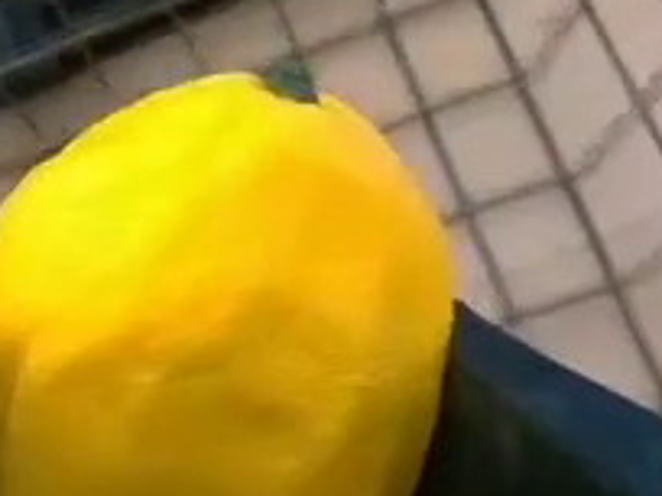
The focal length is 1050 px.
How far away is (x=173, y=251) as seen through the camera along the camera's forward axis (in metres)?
0.084

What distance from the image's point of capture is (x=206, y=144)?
0.289 feet

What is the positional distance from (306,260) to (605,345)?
18.7 centimetres

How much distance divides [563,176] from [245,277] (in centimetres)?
19.8

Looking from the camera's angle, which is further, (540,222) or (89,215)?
(540,222)

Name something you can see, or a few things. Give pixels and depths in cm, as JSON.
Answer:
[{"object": "yellow lemon", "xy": [202, 380], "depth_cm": 8.5}]

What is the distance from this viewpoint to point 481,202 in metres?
0.273

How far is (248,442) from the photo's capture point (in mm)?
87

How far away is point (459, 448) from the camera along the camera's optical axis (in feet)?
0.309

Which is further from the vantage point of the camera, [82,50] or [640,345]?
[82,50]

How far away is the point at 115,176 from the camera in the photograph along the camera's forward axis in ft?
0.292

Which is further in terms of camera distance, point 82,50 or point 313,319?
point 82,50

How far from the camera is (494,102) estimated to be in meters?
0.279

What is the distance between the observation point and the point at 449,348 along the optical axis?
97mm

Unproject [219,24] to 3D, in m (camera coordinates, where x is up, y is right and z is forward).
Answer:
(0.062, -0.031, 0.291)

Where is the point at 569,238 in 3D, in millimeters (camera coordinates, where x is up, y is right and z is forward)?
(3, 55, 269)

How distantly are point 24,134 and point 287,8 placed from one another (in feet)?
0.270

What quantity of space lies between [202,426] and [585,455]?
0.092 ft
